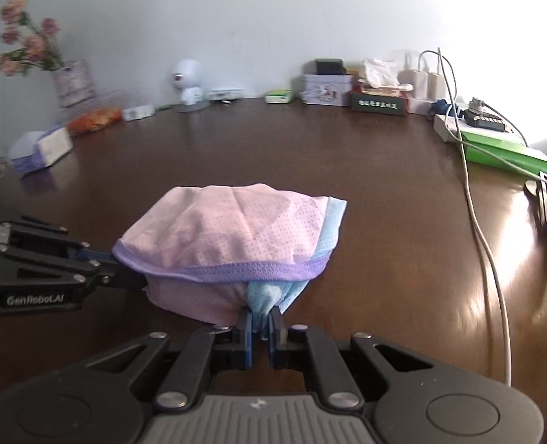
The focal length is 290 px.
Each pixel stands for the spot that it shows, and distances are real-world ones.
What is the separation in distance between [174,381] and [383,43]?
67.2cm

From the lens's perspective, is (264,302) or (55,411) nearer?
(55,411)

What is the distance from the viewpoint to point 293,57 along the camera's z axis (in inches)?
23.64

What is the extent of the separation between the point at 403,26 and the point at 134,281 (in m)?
0.655

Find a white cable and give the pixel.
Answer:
(482, 237)

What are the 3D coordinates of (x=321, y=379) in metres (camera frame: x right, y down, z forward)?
(0.012, 0.037, 0.061)

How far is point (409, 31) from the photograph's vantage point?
18.50 inches

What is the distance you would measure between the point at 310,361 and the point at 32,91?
1.627 meters

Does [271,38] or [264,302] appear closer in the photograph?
[264,302]

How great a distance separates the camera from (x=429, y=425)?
0.137 ft

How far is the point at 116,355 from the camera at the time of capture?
0.067 meters

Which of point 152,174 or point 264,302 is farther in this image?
point 152,174

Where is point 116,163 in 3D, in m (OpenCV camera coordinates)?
(-0.259, -0.102, 0.431)

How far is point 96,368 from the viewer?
0.060m

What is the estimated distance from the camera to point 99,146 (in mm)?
551

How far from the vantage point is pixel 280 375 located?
143mm

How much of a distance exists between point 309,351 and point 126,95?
3.064ft

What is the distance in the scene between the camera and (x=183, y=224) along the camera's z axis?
0.554ft
